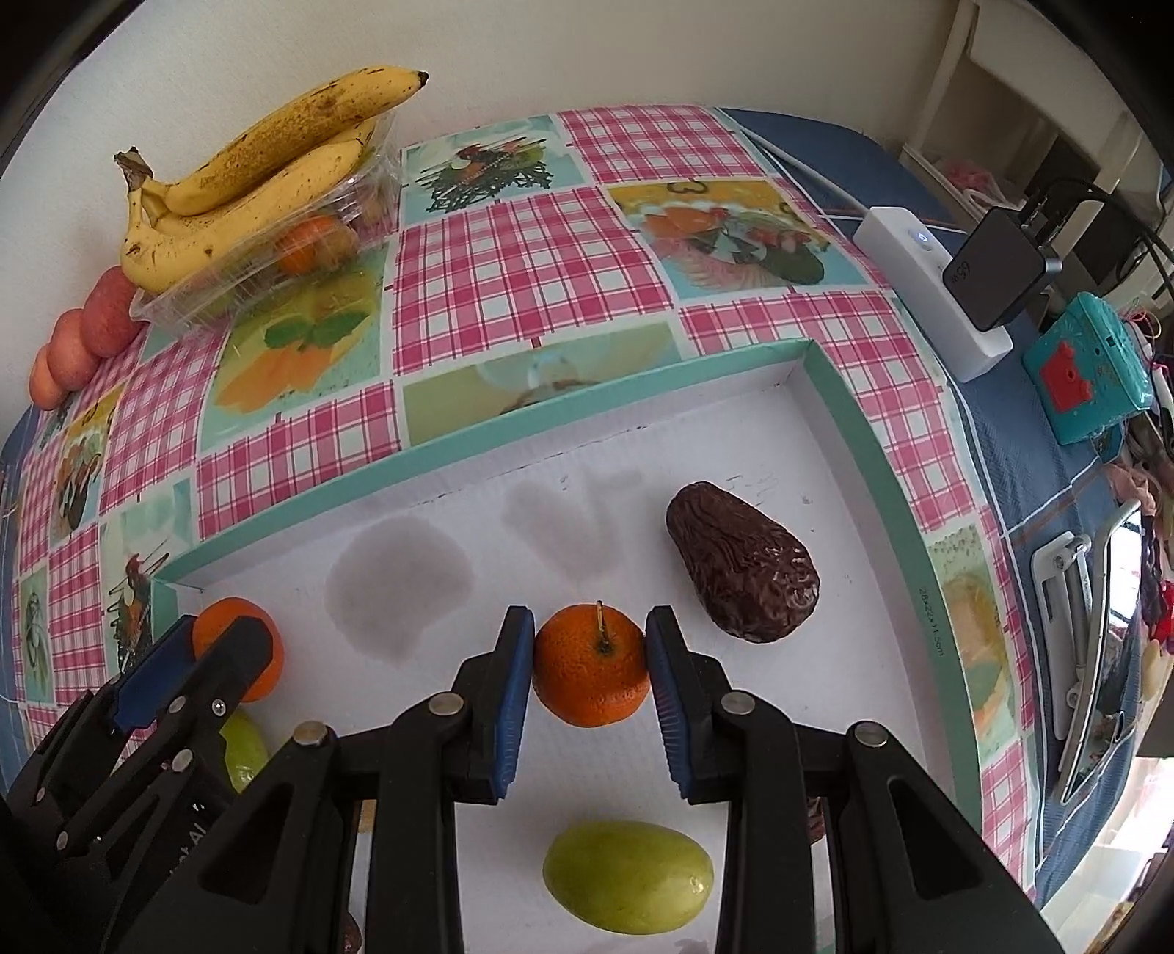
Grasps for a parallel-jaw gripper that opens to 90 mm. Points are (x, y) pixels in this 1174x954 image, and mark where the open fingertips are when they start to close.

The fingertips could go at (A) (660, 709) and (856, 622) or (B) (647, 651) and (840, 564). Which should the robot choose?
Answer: B

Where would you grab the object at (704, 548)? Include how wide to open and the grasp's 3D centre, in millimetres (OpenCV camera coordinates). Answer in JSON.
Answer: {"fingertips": [[655, 592], [804, 530]], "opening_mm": 57, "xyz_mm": [49, 18, 140]}

